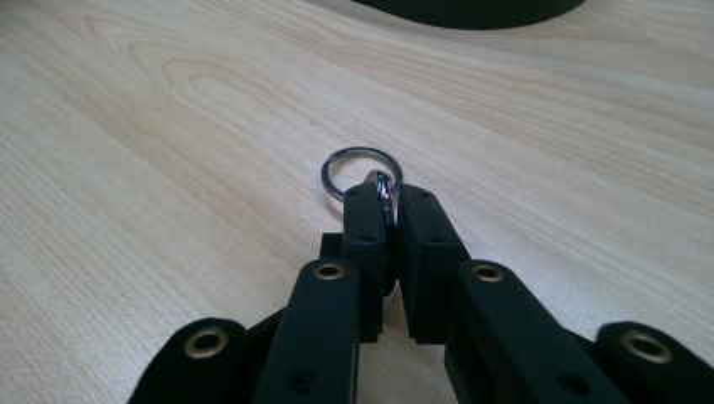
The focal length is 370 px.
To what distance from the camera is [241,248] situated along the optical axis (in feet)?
0.41

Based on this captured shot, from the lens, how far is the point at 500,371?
0.175ft

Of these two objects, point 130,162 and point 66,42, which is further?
point 66,42

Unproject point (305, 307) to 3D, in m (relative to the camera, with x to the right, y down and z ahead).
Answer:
(-0.009, 0.018, 0.062)

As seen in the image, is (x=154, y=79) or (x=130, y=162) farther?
(x=154, y=79)

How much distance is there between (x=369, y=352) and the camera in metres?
0.10

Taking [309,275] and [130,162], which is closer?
[309,275]

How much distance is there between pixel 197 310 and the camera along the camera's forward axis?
0.378 ft

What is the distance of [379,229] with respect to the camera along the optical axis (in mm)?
83

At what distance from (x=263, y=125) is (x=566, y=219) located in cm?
12.2

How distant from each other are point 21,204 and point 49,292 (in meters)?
0.05

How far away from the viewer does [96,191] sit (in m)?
0.14

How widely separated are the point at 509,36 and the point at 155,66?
0.18 metres

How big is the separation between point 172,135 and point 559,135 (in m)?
0.16

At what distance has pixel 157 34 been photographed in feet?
0.65

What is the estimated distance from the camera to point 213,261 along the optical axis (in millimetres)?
124

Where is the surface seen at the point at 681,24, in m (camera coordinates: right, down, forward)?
(0.154, -0.084, 0.173)
